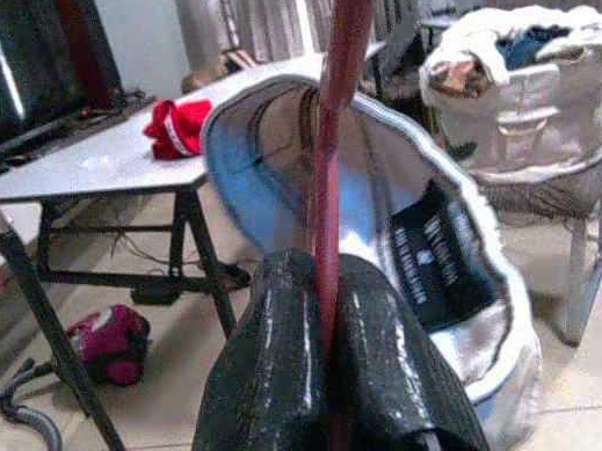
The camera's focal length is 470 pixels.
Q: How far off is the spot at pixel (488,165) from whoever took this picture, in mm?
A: 1081
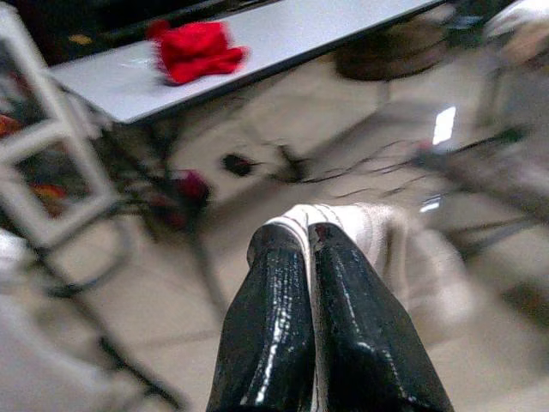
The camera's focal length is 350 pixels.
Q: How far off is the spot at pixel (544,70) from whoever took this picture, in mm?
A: 525
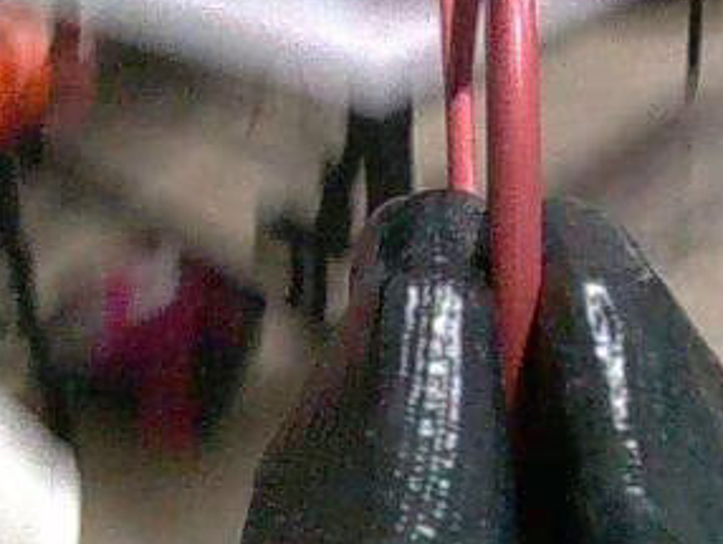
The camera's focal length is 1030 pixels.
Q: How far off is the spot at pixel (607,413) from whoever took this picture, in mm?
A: 65
